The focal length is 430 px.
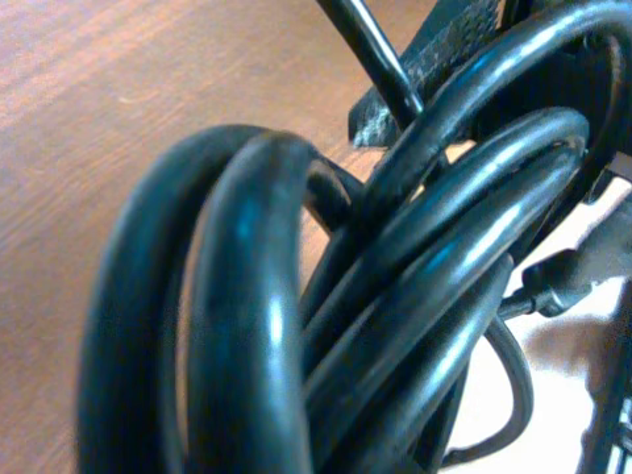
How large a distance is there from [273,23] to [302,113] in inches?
5.82

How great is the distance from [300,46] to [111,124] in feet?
0.799

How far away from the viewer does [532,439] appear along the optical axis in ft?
1.195

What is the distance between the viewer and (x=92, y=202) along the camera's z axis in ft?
1.230

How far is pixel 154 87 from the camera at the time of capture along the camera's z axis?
1.464 feet

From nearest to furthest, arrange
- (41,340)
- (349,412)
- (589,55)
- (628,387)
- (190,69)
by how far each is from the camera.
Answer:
1. (349,412)
2. (589,55)
3. (41,340)
4. (628,387)
5. (190,69)

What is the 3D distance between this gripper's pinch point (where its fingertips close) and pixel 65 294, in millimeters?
311

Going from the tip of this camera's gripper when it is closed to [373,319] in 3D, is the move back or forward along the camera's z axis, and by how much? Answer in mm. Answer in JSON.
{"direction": "back", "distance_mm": 24}

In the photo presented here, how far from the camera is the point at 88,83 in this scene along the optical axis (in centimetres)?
43.1

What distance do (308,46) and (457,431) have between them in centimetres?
44.8

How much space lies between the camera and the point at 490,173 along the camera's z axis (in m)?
0.080

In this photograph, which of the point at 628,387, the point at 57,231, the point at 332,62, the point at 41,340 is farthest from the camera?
the point at 332,62

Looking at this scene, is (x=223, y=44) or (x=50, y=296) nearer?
(x=50, y=296)

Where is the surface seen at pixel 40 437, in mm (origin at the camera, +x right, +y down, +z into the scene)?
(-191, 139, 290)

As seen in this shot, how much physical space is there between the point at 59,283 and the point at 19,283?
0.097 feet

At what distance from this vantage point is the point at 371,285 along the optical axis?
7.4 cm

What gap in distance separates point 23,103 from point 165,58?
0.148m

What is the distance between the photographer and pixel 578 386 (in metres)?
0.396

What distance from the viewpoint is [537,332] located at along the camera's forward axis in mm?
412

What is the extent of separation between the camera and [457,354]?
7.8 centimetres

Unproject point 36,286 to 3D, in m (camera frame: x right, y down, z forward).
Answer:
(-0.221, 0.039, 0.333)

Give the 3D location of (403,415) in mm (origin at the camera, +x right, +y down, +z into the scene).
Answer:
(14, 29, 70)

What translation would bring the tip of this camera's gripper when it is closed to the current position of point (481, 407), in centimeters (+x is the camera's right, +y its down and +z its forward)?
(14.4, 11.3, 27.2)

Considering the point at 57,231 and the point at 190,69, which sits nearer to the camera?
the point at 57,231

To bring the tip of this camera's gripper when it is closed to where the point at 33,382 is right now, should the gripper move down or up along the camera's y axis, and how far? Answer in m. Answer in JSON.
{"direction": "down", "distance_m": 0.071}

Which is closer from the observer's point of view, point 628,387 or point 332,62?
point 628,387
